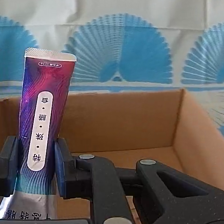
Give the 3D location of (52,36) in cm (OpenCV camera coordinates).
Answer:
(-12.7, -16.3, 57.6)

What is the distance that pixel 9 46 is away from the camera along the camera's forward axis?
570 mm

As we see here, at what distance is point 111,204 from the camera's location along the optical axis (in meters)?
0.072

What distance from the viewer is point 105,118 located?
402 millimetres

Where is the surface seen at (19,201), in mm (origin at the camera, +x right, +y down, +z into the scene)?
(-39, 41, 114)

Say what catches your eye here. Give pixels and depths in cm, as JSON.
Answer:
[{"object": "cardboard box", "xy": [199, 127], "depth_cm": 35.5}, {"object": "purple snack packet", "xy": [43, 116], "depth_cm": 14.5}]

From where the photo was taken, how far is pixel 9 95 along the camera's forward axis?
1.940 feet

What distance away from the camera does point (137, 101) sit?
39.6 cm

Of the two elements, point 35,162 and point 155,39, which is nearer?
point 35,162

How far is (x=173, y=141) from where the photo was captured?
44.1cm

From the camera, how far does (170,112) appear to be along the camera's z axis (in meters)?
0.412

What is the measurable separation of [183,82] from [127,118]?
301mm

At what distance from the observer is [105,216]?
6.6cm

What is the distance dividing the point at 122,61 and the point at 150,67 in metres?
0.069

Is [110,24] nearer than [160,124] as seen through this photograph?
No

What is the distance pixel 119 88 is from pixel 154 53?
0.375 feet

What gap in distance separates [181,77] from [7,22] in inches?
16.73

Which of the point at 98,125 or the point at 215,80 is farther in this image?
the point at 215,80
